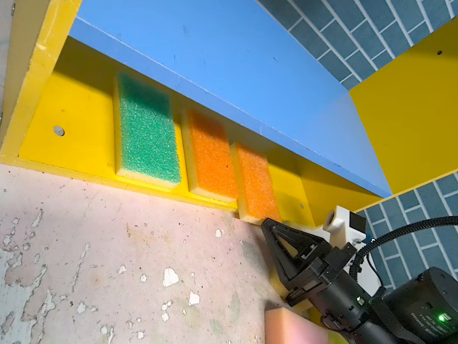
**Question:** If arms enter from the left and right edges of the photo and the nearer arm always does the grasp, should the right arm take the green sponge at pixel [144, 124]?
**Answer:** no

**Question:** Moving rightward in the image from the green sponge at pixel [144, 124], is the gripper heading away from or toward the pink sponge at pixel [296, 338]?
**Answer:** toward

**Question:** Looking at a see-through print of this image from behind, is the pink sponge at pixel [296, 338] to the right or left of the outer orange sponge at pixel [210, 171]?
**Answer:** left

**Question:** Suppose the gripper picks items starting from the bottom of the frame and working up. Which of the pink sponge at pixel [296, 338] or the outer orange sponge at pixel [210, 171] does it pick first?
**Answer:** the pink sponge

